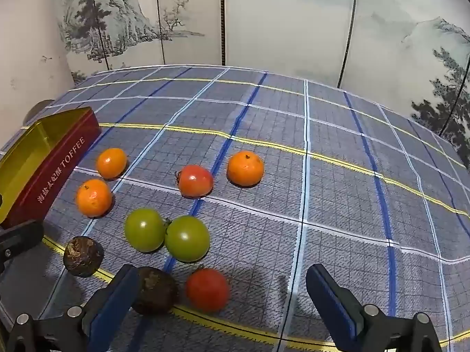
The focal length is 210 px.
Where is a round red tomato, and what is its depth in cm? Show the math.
Position in the image: (207, 289)
Edges: (187, 277), (227, 303)
Size in pixels = sqrt((227 - 187)^2 + (303 - 277)^2) = 48 px
Physical size ≈ 3.3 cm
Distance from the camera = focal length * physical size / size in pixels = 210 * 3.3 / 48 = 14.4 cm
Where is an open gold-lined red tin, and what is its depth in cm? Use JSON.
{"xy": [62, 168], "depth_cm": 22.7}
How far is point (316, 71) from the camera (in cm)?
66.6
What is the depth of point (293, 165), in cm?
24.4
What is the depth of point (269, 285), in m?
0.16
